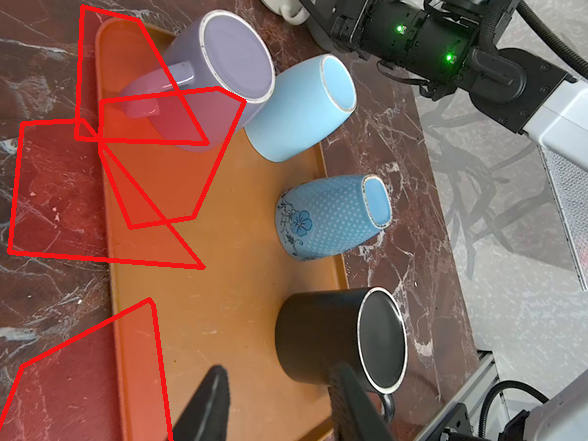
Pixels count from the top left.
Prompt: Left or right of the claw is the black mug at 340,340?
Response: right

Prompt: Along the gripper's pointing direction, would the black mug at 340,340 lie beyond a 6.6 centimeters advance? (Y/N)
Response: Y

